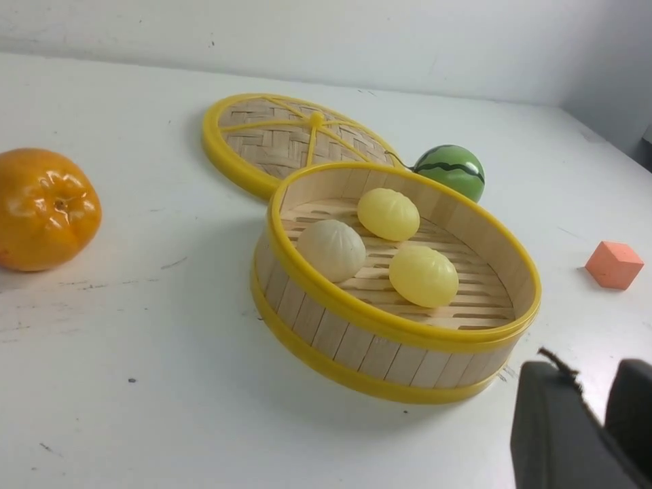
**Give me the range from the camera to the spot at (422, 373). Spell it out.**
forty-one centimetres

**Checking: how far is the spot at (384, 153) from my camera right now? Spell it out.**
sixty-eight centimetres

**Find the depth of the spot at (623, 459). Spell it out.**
nine centimetres

